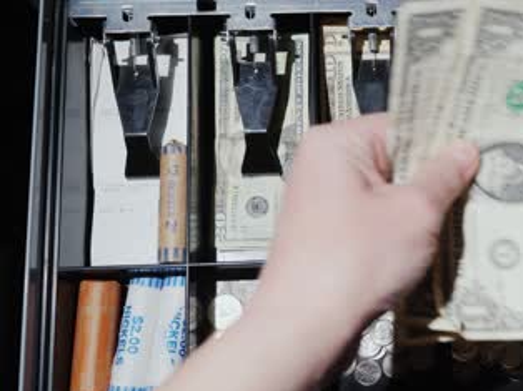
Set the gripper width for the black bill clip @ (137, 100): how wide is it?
Approx. 3 centimetres
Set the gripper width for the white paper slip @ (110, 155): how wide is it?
Approx. 6 centimetres
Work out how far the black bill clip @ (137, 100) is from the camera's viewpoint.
Approx. 70 centimetres
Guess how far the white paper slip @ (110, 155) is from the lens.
Approx. 73 centimetres
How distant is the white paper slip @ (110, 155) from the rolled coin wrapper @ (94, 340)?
Approx. 12 centimetres
